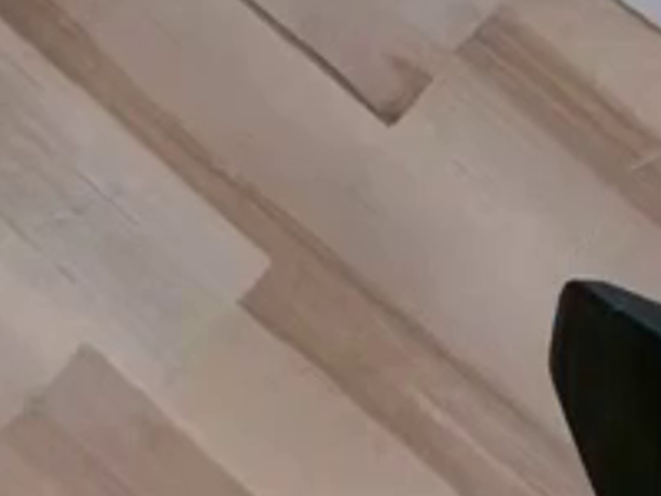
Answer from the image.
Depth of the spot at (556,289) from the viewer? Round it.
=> Seen from the camera, the spot at (556,289) lies at a depth of 0.27 m.
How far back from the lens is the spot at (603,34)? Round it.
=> The distance between the camera and the spot at (603,34) comes out to 0.28 m.
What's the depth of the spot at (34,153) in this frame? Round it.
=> Looking through the camera, the spot at (34,153) is about 0.25 m away.
